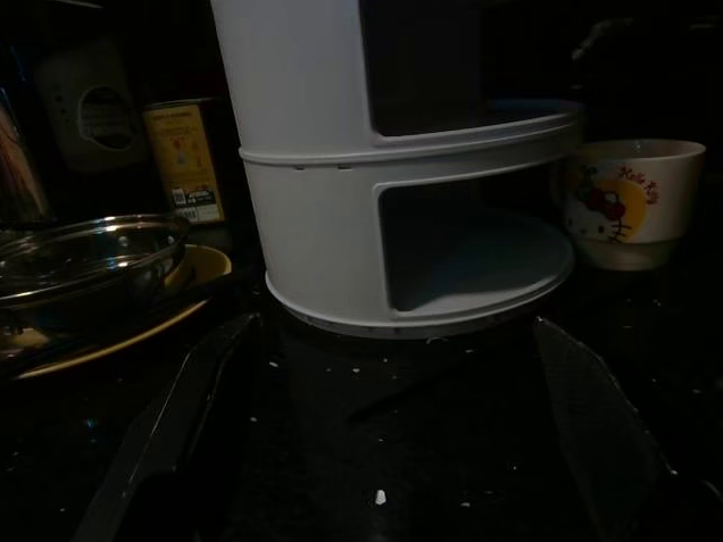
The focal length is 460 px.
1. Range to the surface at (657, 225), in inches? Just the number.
12.1
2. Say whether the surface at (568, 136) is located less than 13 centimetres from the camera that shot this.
no
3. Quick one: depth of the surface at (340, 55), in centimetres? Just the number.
21.9
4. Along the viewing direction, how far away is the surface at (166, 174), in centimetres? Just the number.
55.7
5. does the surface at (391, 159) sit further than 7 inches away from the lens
yes
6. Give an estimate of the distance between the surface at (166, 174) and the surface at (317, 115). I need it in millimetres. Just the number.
387
